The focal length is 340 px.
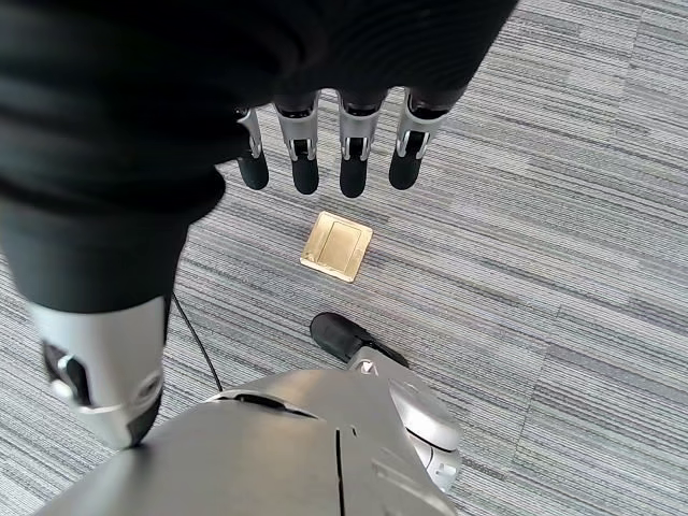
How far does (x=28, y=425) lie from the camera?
61.5 cm

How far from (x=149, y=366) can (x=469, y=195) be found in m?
0.63

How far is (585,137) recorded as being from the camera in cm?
60.0

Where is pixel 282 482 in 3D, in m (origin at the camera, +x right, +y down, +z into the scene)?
(-0.010, 0.044, 0.072)

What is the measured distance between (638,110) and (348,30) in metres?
0.80

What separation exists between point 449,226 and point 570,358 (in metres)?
0.29

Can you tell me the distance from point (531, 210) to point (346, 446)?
2.009 feet

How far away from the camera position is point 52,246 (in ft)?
0.17

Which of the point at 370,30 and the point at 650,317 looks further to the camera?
the point at 650,317

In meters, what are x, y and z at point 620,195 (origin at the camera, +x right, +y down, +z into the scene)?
(0.500, -0.135, 0.580)

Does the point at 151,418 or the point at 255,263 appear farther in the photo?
the point at 255,263

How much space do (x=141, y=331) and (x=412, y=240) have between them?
57.2 centimetres

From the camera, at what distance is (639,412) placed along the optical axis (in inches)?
21.05

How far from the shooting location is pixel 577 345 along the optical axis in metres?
0.56

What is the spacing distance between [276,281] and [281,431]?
0.52 metres

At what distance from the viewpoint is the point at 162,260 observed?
6.1 centimetres

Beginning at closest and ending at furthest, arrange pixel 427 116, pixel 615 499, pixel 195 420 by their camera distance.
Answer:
pixel 195 420
pixel 427 116
pixel 615 499

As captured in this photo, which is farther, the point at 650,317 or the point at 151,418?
the point at 650,317

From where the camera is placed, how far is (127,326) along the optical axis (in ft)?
0.20

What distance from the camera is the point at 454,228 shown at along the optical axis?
59.8 cm

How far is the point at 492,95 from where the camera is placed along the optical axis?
62.7cm

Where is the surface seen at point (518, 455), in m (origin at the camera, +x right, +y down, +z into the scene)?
(0.304, 0.288, 0.543)

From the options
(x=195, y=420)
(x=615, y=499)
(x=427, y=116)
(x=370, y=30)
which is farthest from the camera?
(x=615, y=499)
